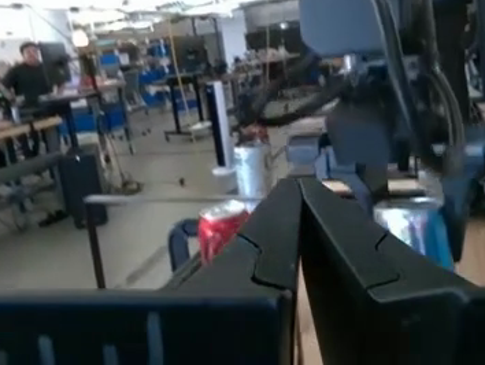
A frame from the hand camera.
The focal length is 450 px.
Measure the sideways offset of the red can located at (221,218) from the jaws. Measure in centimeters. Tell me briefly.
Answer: 5.4 centimeters to the left, more or less.
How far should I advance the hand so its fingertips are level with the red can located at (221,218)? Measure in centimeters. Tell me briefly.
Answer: Close to 33.7 centimeters.
